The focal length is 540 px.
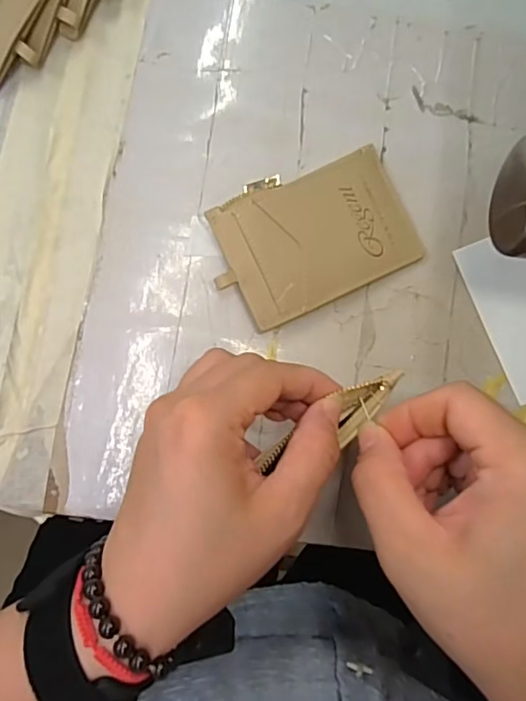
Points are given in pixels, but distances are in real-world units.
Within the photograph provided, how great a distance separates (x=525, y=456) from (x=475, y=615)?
0.184 ft

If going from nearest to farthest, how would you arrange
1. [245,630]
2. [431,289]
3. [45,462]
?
[45,462], [431,289], [245,630]

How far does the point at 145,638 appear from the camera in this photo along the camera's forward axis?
20.2 cm

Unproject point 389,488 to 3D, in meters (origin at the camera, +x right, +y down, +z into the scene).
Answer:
(0.049, 0.053, 0.211)

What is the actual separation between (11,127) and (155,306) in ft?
0.447

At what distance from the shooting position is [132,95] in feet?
1.053

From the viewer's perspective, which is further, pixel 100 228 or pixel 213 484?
pixel 100 228

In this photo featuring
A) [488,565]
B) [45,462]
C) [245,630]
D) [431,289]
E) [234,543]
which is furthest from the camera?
[245,630]

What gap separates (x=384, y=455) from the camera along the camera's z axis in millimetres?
221

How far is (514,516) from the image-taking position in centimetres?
18.0

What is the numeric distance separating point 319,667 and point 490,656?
0.490 ft

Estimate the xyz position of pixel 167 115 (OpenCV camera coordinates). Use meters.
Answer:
(-0.057, -0.140, 0.321)

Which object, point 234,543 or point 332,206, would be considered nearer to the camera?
point 234,543

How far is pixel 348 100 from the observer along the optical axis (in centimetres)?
33.0

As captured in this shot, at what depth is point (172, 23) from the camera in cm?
32.8

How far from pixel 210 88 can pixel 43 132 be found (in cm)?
10.2

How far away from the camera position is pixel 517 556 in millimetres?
179

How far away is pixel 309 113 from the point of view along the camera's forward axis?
1.077 feet

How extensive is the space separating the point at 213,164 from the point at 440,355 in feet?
0.575

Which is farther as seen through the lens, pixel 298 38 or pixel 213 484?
pixel 298 38

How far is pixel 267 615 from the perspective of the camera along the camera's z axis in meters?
0.375

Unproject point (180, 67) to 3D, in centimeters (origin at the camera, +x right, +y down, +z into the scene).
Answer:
(-5.0, -17.0, 32.5)

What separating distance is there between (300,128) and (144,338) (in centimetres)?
15.7
